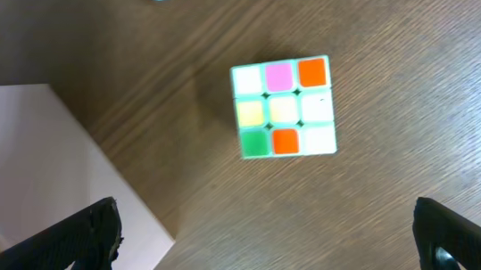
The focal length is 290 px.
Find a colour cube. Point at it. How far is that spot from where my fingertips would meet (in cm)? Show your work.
Where the fingertips would meet: pixel (258, 214), depth ≈ 9.5 cm
Colour cube: pixel (282, 88), depth ≈ 16.5 cm
Ahead = object depth - fingertip depth = 16.5 - 9.5 = 7.0 cm
Right of the fingertips ≈ 1.4 cm
Down from the fingertips ≈ -4.6 cm
Distance = √(ahead² + right² + down²) = √(7.0² + 1.4² + (-4.6)²) = 8.5 cm
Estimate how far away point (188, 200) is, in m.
0.249
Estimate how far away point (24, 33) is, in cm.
25.9
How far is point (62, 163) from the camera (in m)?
0.219
